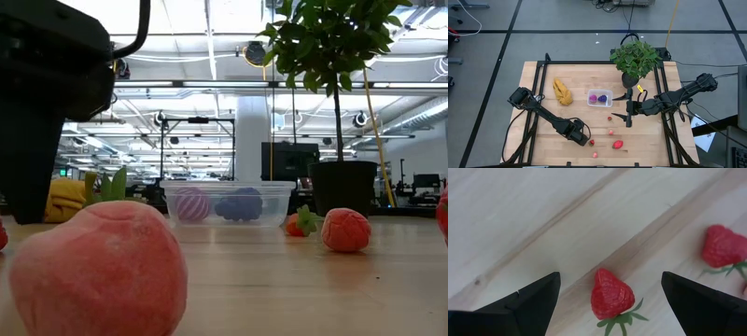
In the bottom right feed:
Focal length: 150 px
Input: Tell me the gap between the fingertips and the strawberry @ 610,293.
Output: 0.014 meters
